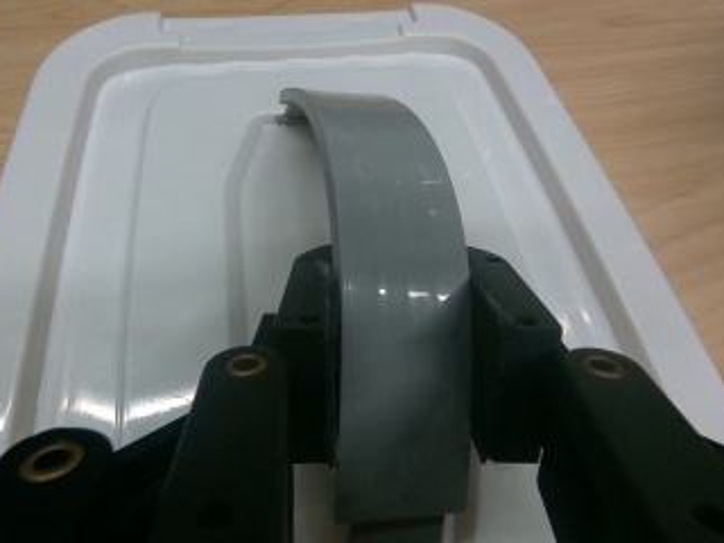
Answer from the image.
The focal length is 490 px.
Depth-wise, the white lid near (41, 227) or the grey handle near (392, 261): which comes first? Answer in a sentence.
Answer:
Of the white lid near (41, 227) and the grey handle near (392, 261), the shallower in depth is the grey handle.
